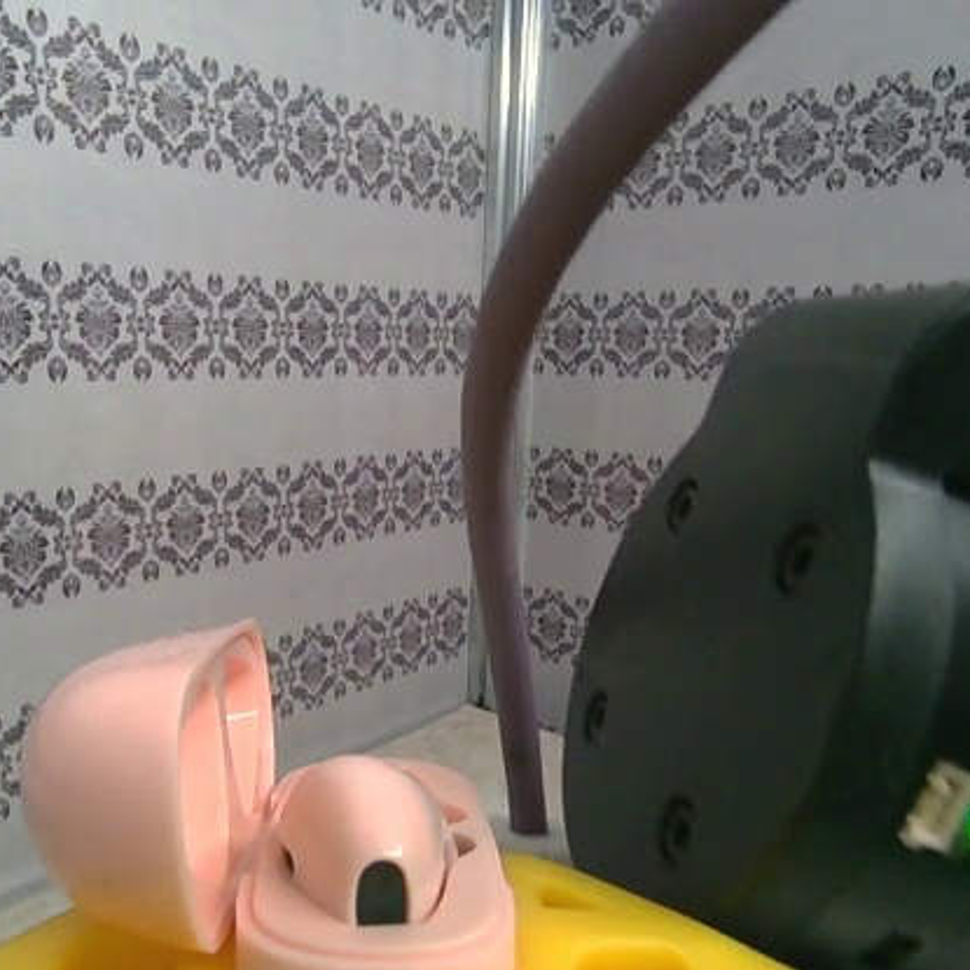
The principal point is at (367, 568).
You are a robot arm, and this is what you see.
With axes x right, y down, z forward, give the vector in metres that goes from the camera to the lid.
(-0.015, 0.012, 0.063)
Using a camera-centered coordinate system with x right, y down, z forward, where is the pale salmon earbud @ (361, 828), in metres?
(0.000, 0.018, 0.064)
